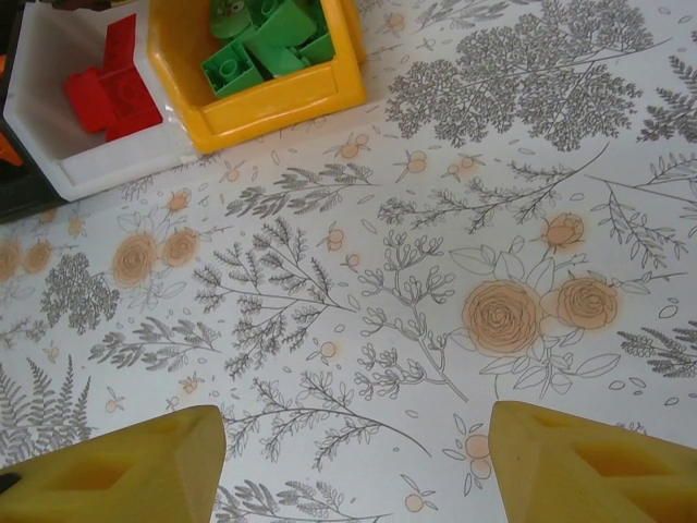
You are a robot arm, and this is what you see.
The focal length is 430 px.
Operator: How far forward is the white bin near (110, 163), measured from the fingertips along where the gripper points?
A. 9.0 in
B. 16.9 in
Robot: A
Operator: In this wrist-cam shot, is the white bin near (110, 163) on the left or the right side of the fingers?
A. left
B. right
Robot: A
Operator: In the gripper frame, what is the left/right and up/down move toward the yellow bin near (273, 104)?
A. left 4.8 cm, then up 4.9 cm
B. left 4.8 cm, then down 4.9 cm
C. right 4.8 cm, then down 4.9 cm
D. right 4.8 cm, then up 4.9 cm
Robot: A
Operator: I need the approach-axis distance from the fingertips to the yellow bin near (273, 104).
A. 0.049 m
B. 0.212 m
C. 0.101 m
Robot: B
